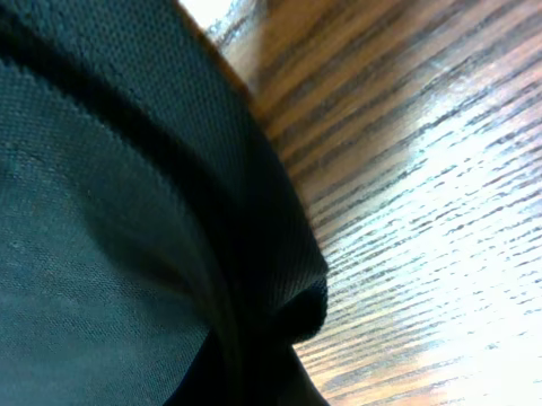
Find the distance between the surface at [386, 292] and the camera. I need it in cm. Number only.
8.6

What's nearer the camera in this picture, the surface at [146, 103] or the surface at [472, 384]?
surface at [146, 103]

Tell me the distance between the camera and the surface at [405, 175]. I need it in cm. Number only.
6.6

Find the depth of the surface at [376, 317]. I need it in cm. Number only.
9.2

